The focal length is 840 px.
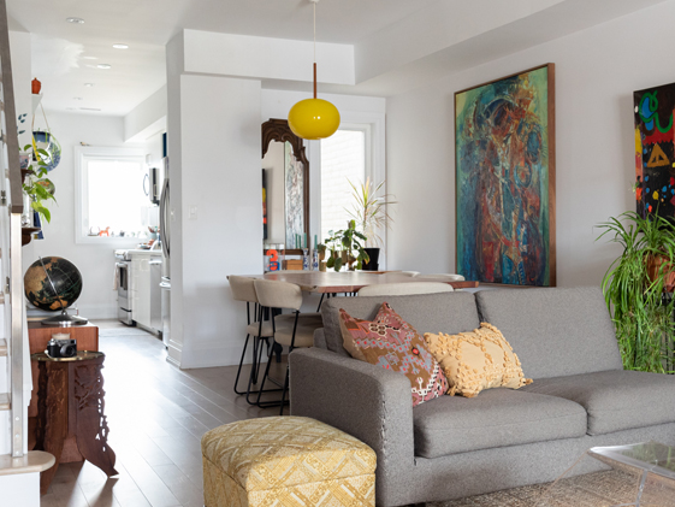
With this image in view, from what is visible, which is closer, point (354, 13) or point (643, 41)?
point (643, 41)

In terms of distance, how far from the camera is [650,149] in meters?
4.77

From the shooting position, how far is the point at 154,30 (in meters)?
6.81

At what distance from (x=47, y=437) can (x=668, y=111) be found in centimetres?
363

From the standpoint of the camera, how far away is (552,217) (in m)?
5.61

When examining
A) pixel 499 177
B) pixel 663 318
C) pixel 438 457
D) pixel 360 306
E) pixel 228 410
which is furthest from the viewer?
pixel 499 177

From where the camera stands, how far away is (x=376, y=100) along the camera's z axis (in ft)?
26.0

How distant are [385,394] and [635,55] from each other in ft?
10.1

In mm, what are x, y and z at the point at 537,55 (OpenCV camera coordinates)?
(1386, -1367, 5806)

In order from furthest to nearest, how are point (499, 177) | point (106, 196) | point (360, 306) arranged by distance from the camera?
1. point (106, 196)
2. point (499, 177)
3. point (360, 306)

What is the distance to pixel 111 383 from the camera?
248 inches

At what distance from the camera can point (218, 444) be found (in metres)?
3.03

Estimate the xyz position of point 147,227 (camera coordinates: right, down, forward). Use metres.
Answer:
(-2.57, -0.36, 11.58)

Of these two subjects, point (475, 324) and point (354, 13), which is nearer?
point (475, 324)

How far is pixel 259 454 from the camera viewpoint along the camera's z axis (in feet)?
9.14

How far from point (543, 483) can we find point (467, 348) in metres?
0.61

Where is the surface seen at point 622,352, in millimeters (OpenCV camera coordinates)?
(1512, 523, 4397)

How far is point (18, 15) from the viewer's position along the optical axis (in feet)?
21.2

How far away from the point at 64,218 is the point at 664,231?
8413mm

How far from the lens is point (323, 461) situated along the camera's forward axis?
278 cm

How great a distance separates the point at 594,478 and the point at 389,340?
1.17 m

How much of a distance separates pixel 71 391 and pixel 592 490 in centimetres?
230

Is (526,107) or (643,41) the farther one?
(526,107)
